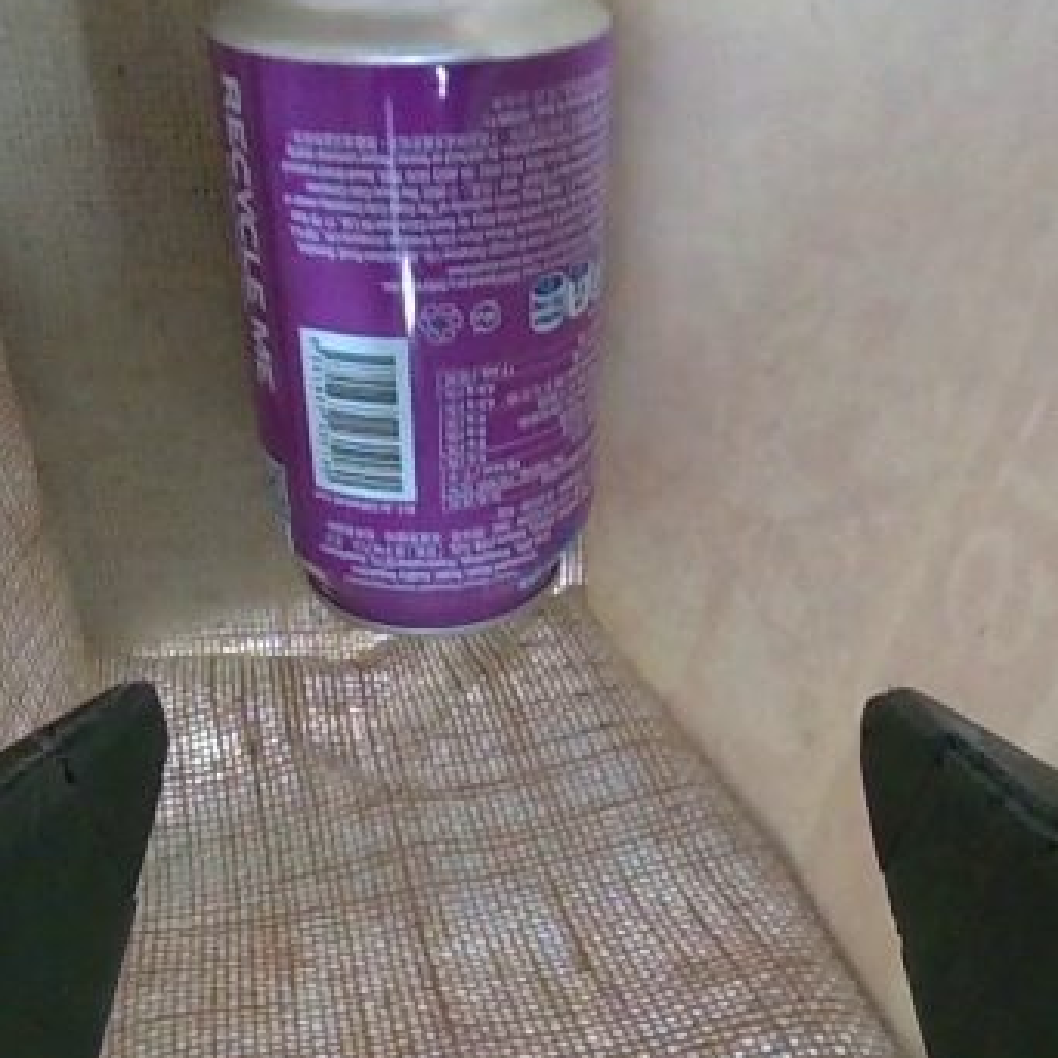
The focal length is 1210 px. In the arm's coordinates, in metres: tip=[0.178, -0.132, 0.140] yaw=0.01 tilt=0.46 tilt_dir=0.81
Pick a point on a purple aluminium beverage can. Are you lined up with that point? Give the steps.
Purple aluminium beverage can: at (416, 81)
Where the gripper would land: (383, 474)
Offset right in the image: about 0.009 m
Offset up in the image: about 0.063 m
Image right, in the arm's axes = (cos(yaw), sin(yaw)) = (cos(0.01), sin(0.01)) = (1.000, 0.010)
Image up, in the arm's axes = (-sin(yaw), cos(yaw)) = (-0.010, 1.000)
Move = offset right * image right + offset up * image up = 0.009 * (1.000, 0.010) + 0.063 * (-0.010, 1.000) = (0.008, 0.063) m
Target = tip + move = (0.178, -0.132) + (0.008, 0.063) = (0.186, -0.069) m
Length of the move = sqrt(0.008^2 + 0.063^2) = 0.064 m
Lined up (within 0.02 m)? 0.064 >= 0.02, so no
